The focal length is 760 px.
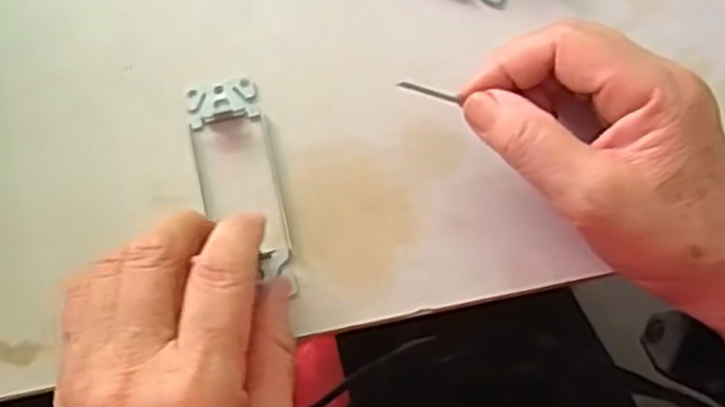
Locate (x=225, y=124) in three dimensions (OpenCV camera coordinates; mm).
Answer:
(-66, -38, 354)

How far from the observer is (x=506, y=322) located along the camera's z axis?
1.486ft

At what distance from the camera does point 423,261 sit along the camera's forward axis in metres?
0.347

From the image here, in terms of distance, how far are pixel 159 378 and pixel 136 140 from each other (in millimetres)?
133

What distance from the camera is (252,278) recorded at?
0.278 meters

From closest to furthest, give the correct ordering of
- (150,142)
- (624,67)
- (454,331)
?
1. (624,67)
2. (150,142)
3. (454,331)

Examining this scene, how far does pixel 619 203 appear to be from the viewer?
287 millimetres

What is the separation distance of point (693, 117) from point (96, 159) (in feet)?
0.835

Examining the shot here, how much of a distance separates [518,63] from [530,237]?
82mm

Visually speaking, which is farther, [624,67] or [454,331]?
[454,331]

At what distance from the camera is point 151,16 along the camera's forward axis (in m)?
0.362

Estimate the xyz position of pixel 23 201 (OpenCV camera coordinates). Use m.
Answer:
(-0.158, -0.001, 0.340)

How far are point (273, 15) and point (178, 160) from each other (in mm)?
86

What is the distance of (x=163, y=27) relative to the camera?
36.0cm

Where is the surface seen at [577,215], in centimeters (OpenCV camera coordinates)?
(8.0, 0.3, 29.5)

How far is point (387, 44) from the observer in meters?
0.366

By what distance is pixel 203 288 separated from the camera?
270 mm

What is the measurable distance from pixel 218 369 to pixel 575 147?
0.158m

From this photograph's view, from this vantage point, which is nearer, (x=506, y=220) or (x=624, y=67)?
(x=624, y=67)

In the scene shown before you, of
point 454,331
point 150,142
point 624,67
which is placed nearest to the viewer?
point 624,67

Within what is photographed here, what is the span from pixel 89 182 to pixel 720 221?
264 mm

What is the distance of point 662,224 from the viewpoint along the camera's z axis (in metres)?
0.289
